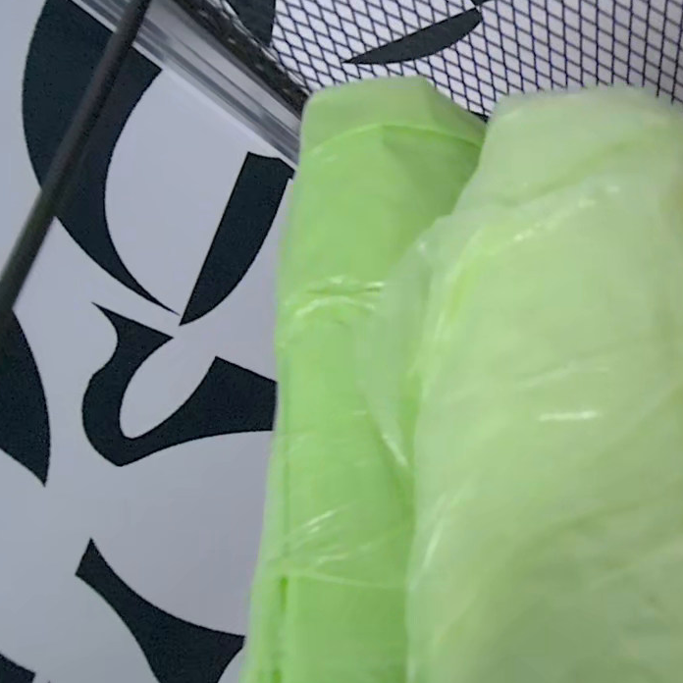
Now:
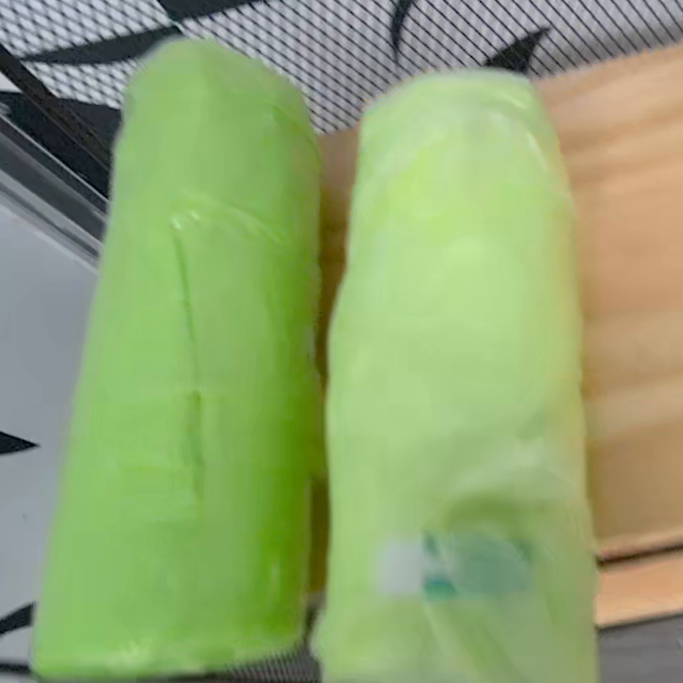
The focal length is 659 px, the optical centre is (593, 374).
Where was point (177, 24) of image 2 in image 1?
[478, 8]
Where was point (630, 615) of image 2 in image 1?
out of view
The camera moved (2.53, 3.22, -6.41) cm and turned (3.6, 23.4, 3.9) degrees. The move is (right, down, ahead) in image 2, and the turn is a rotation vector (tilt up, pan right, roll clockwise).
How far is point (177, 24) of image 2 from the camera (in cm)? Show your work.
In image 1: (478, 8)
Lens distortion: small, but non-square pixels can throw off triangulation
Depth ≈ 34.7 cm
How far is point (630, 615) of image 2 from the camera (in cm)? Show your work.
In image 1: out of view, so can't triangulate
Depth ≈ 30.4 cm
